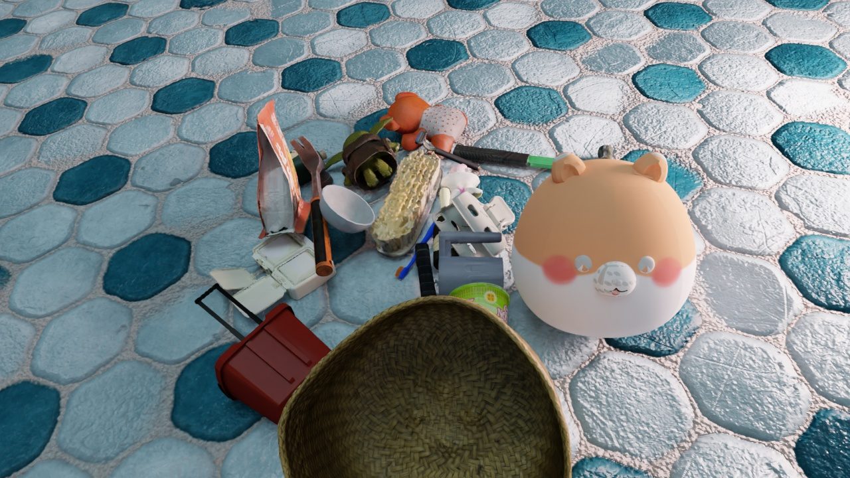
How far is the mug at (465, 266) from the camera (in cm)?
99.3
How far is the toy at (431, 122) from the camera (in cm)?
132.6
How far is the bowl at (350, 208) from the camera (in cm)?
108.3
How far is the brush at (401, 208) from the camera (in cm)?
116.6
